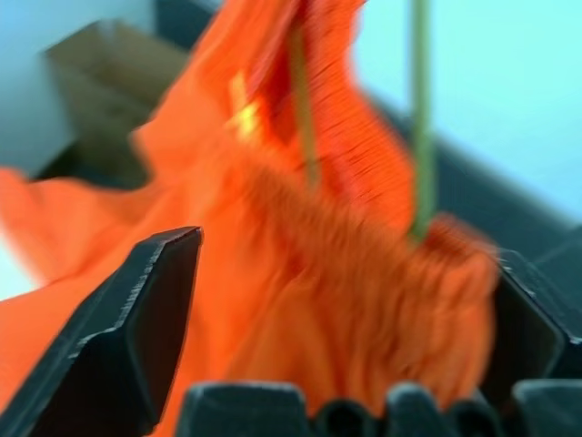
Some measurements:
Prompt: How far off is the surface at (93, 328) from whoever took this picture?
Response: 5.9 centimeters

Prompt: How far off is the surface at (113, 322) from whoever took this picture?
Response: 6.0 centimeters

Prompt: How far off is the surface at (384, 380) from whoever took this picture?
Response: 7.5 centimeters

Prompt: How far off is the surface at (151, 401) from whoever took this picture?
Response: 6.8 centimeters

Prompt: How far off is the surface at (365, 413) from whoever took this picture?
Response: 6.1 centimeters

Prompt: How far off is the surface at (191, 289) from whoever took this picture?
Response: 9.3 centimeters

